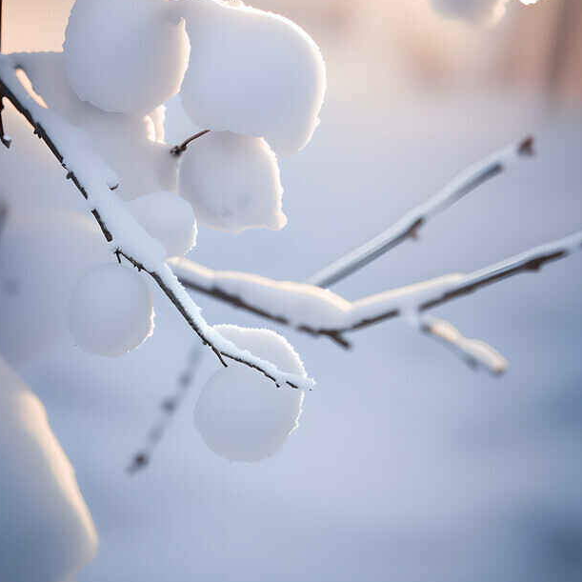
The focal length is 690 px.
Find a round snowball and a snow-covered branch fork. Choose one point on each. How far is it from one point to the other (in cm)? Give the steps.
Round snowball: at (251, 72), depth ≈ 29.8 cm
Snow-covered branch fork: at (115, 212), depth ≈ 29.9 cm
Gap across the image ≈ 8.4 cm
Depth gap = 29.9 - 29.8 = 0.1 cm
Distance = √(gap across the image² + depth gap²) = √(8.4² + 0.1²) = 8.4 cm
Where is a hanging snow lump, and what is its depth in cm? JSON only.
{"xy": [126, 29], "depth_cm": 30.8}
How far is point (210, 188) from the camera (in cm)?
34.3
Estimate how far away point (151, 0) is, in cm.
31.4
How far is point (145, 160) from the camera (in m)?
0.36
